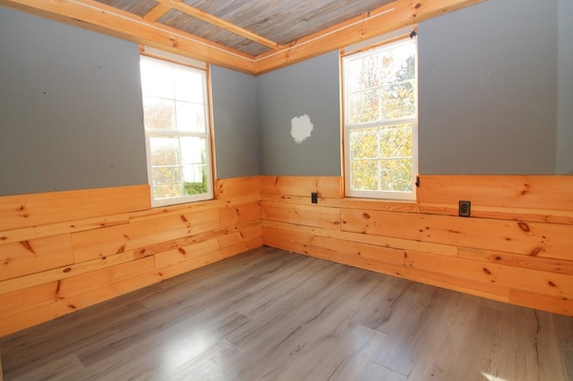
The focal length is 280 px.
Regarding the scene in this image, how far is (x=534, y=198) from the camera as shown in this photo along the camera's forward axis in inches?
77.5

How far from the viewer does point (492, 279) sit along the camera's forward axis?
215 centimetres

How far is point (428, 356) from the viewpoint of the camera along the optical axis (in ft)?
5.19

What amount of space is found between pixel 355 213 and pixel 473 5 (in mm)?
1928

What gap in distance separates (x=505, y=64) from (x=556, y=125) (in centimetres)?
55

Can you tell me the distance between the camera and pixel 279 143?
352 cm

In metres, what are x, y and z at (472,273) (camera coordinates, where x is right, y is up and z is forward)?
(1.49, -0.66, 2.23)

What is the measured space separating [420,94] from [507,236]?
4.26ft

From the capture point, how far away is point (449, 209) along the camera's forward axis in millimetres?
2322

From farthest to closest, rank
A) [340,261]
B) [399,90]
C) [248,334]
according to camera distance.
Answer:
[340,261] → [399,90] → [248,334]

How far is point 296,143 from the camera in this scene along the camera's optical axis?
3.35m

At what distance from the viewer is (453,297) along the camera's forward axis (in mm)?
2219

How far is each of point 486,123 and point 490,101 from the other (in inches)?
6.2

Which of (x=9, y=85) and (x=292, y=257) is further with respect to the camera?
(x=292, y=257)

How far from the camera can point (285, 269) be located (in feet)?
9.76

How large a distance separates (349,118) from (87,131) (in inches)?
92.9

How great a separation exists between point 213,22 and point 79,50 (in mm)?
1100

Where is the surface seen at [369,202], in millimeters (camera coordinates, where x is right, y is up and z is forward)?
(814, -121, 2772)

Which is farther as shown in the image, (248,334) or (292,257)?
(292,257)

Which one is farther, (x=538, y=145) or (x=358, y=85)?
(x=358, y=85)

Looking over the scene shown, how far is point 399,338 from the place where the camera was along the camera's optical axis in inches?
69.1

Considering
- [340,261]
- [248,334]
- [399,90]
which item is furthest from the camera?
[340,261]

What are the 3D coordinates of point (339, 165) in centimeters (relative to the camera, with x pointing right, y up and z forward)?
(57, 26, 300)
